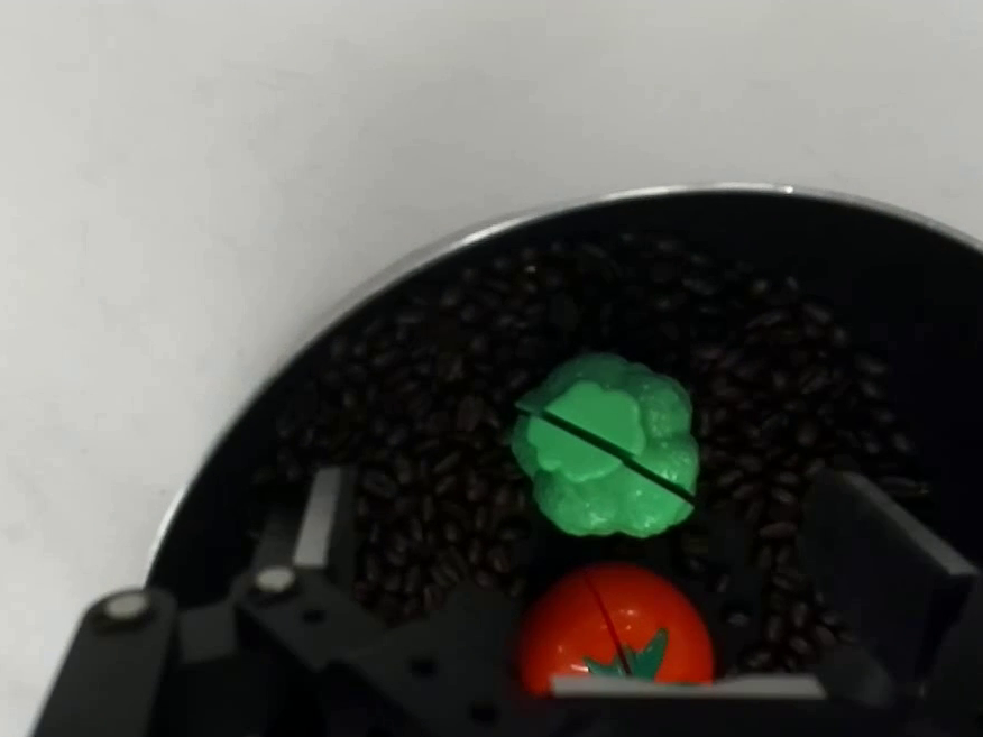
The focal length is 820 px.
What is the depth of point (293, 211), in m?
0.26
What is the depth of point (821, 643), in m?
0.28
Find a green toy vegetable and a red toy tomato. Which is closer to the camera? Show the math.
Green toy vegetable: at (603, 394), depth ≈ 20.8 cm
Red toy tomato: at (613, 624), depth ≈ 24.3 cm
Depths: 20.8 < 24.3
Closer: green toy vegetable
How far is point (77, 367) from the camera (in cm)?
26.5
